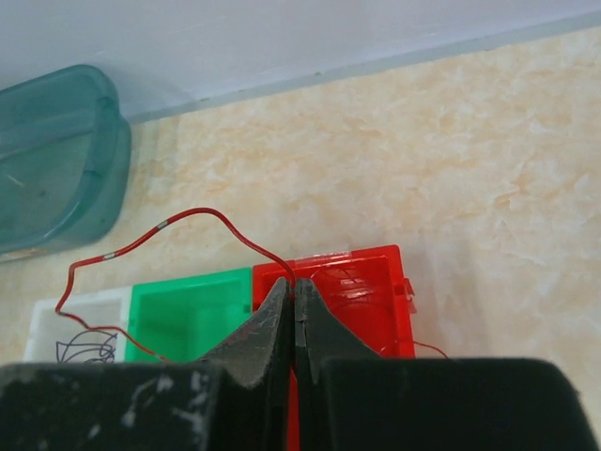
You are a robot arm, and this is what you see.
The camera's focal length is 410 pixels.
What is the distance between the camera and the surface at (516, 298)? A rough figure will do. 33 centimeters
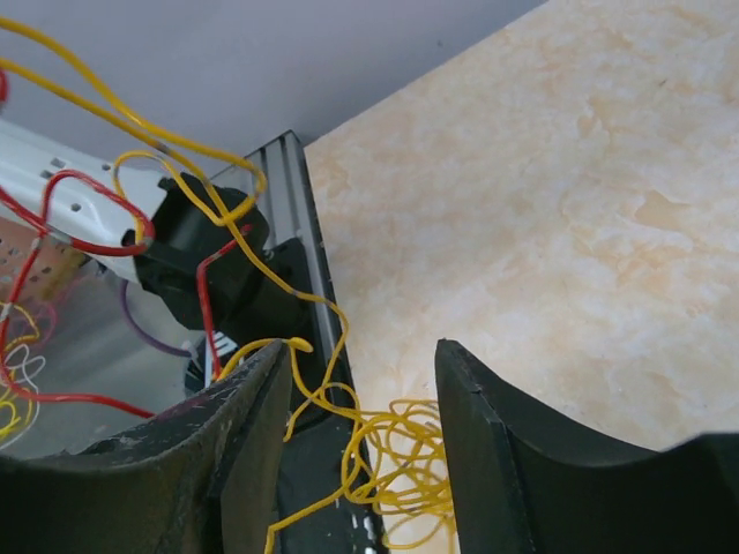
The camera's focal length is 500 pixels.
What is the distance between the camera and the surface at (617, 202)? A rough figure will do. 35 centimeters
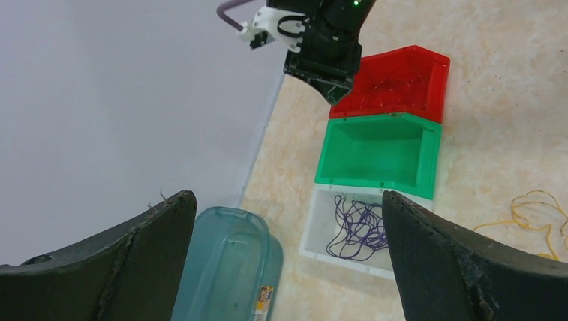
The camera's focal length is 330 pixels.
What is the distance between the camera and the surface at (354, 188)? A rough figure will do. 50 centimeters
